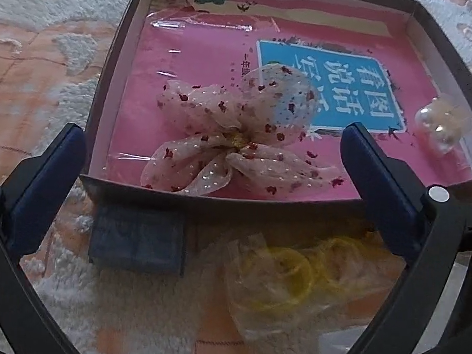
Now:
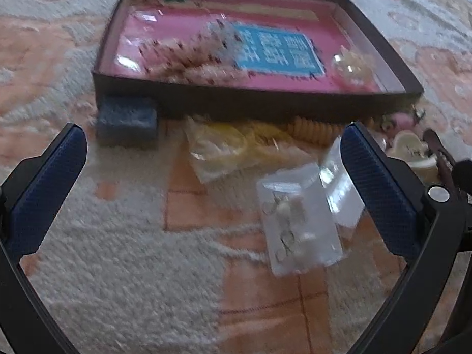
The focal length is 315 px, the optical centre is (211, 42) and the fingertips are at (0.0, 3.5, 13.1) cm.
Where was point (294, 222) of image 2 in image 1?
out of view
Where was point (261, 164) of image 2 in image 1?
[327, 311]
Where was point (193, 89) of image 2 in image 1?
[238, 203]
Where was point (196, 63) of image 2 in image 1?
[245, 135]
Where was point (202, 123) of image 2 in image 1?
[248, 252]
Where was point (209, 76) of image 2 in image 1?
[268, 175]
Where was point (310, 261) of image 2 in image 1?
out of view
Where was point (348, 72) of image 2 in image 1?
[437, 134]
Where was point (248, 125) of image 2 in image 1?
[315, 243]
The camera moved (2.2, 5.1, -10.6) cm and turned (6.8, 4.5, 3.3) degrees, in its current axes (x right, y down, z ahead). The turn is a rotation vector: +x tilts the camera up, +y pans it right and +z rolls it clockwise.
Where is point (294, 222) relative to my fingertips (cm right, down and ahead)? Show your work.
Match in image 1: out of view, so can't triangulate
Depth by eye: about 14.7 cm
Right of the camera: about 4.6 cm
Down from the camera: about 9.9 cm
Offset = (right, down, depth) - fingertips = (4.6, 9.9, 14.7) - (0.0, 3.5, 13.1) = (4.6, 6.4, 1.6) cm
Between the fingers? no
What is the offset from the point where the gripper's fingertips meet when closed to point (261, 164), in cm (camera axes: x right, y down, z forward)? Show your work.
Match in image 1: (327, 311)
Lens distortion: too large to triangulate
Depth by eye: about 20.8 cm
Right of the camera: about 3.6 cm
Down from the camera: about 8.6 cm
Offset = (right, down, depth) - fingertips = (3.6, 8.6, 20.8) - (0.0, 3.5, 13.1) = (3.6, 5.1, 7.7) cm
Between the fingers? no
